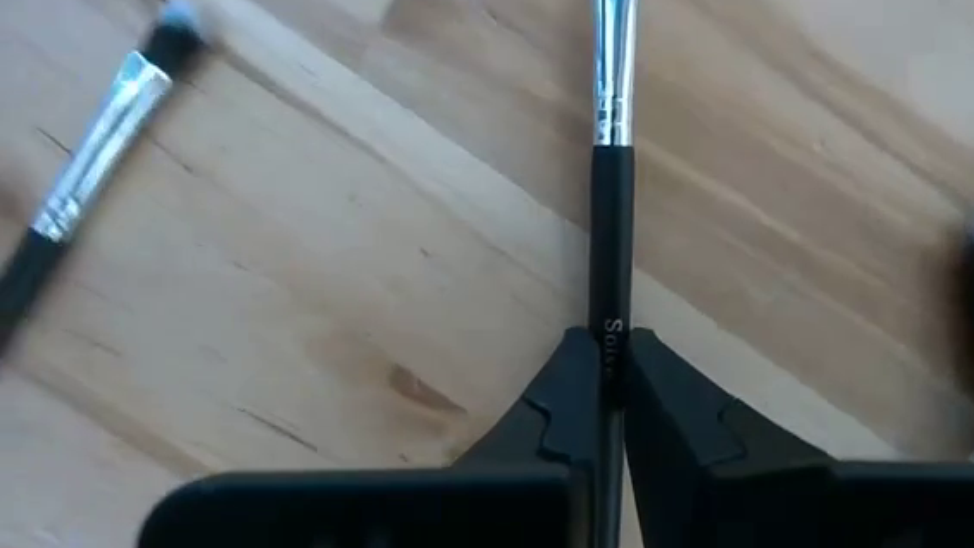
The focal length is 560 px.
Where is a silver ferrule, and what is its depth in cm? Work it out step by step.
Location: (140, 87)
Endpoints: (52, 239), (152, 64)
Size in pixels = sqrt((152 - 52)**2 + (239 - 64)**2) = 202 px
Physical size ~ 3.8 cm
Distance = focal length * physical size / size in pixels = 560 * 3.8 / 202 = 10.5 cm
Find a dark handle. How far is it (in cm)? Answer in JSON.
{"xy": [37, 259], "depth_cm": 10.6}
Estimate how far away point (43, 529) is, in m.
0.12
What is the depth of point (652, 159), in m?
0.10
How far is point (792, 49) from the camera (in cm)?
9.6
